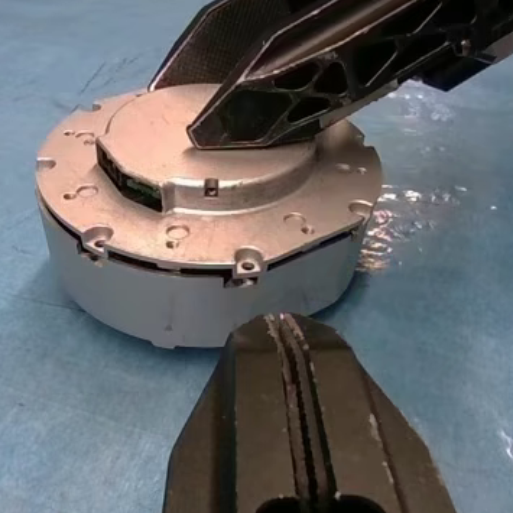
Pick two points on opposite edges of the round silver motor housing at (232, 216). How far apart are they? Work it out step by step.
Physical size ≈ 7.7 cm
Edge pixels: (41, 216), (369, 216)
Size in the image = 369 − 41 = 328 px
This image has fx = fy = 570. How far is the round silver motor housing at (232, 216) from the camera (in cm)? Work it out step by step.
Depth = focal length × physical size ÷ size in the image = 570 × 7.7 ÷ 328 = 13.4 cm
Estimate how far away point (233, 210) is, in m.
0.14
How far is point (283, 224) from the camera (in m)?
0.13
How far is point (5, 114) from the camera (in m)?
0.26
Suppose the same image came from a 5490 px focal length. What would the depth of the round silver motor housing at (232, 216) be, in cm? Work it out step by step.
Depth = focal length × physical size ÷ size in the image = 5490 × 7.7 ÷ 328 = 128.9 cm
